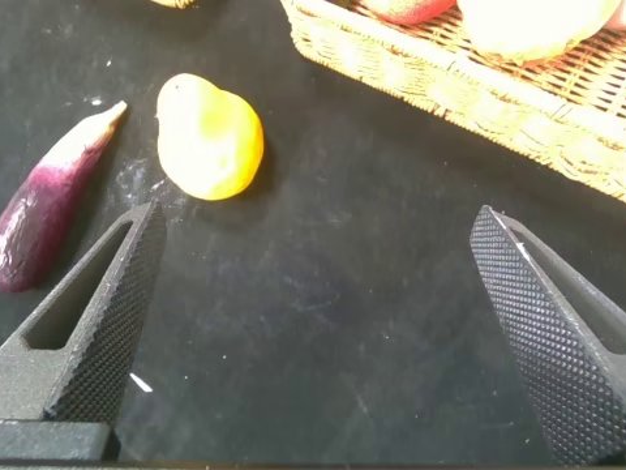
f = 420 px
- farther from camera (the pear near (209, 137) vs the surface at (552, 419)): pear near (209, 137)
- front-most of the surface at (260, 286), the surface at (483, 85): surface at (483, 85)
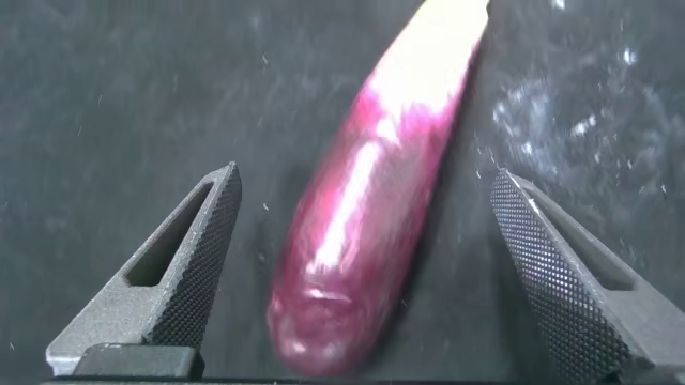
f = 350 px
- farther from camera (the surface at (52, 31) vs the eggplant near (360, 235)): surface at (52, 31)
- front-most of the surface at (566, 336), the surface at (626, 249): surface at (566, 336)
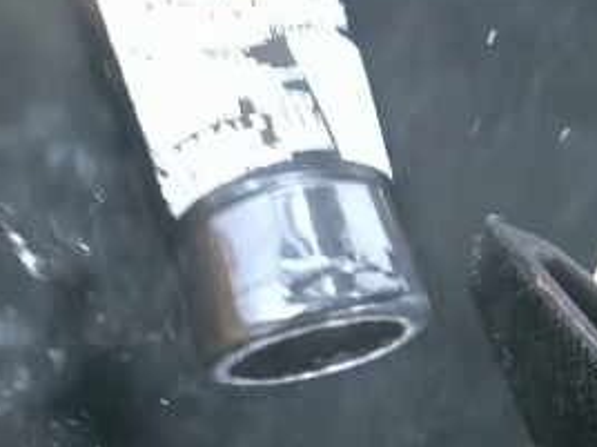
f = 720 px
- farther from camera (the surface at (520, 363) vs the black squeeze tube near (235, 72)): black squeeze tube near (235, 72)
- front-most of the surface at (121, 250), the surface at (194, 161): surface at (194, 161)
